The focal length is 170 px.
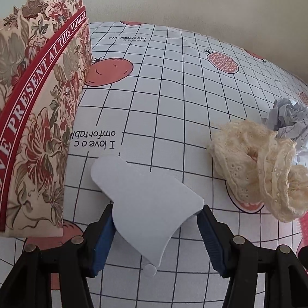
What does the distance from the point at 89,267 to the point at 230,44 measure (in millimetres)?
441

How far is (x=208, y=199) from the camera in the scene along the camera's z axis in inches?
5.47

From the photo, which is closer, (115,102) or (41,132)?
(41,132)

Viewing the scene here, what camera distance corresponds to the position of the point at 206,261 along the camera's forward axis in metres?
0.12

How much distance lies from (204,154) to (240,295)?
0.433 ft

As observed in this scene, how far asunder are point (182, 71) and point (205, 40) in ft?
0.52

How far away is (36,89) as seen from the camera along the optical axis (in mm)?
77

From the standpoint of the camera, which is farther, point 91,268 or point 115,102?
point 115,102

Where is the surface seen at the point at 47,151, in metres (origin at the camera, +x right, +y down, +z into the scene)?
(-0.072, -0.003, 0.096)

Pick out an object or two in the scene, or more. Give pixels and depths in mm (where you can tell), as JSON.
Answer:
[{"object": "floral paper bag", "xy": [8, 131]}, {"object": "scrunchie", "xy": [263, 169], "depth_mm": 102}, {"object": "pale blue foam cut-out", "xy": [146, 196], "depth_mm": 107}]

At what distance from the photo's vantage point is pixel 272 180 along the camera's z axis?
0.10m

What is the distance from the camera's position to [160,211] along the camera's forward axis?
0.10 m

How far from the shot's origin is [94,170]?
0.12 meters

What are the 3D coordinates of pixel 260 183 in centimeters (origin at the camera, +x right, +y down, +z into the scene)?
(7.9, 2.1, 10.4)

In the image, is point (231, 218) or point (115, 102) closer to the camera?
point (231, 218)

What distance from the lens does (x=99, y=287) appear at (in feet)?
0.31

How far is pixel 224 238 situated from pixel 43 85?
5.56 inches

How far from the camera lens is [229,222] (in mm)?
131
